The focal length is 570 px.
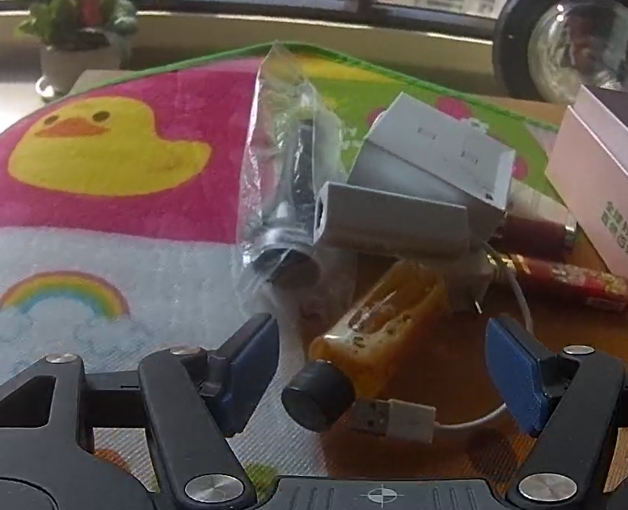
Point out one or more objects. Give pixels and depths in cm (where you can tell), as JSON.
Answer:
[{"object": "USB cable", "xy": [402, 420]}, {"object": "amber bottle", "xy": [379, 328], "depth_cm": 19.7}]

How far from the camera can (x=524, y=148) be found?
0.374 m

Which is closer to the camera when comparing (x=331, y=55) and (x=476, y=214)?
(x=476, y=214)

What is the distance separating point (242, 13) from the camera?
180.8 cm

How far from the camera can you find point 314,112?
0.268 metres

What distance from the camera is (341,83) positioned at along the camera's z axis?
0.415 metres

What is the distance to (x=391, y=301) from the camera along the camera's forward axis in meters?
0.207

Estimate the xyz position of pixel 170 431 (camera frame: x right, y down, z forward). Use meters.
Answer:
(-0.022, 0.027, 0.080)

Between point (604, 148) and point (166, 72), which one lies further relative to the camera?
point (166, 72)

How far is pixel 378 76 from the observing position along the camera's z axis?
0.435 m

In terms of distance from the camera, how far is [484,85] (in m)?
1.960

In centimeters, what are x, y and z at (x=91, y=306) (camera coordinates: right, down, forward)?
(-8.9, 2.2, 21.3)

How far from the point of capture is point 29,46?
1.665m

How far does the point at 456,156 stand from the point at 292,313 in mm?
102

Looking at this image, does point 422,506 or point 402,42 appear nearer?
point 422,506

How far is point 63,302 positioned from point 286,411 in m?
0.100

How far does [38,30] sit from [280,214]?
5.141 feet

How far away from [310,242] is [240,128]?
6.16 inches
